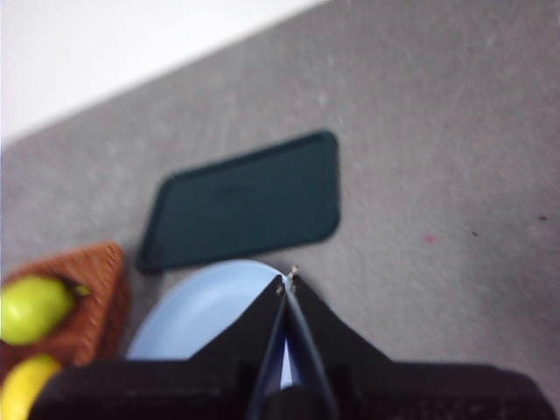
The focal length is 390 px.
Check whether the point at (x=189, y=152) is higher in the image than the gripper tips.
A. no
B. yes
B
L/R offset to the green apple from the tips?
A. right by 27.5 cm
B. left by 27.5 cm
B
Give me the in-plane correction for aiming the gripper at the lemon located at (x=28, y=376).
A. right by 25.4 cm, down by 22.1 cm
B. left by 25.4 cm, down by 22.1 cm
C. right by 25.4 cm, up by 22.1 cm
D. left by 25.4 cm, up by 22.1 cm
B
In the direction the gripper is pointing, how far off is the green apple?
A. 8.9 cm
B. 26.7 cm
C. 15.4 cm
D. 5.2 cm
B
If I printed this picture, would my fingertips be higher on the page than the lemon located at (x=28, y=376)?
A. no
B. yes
B
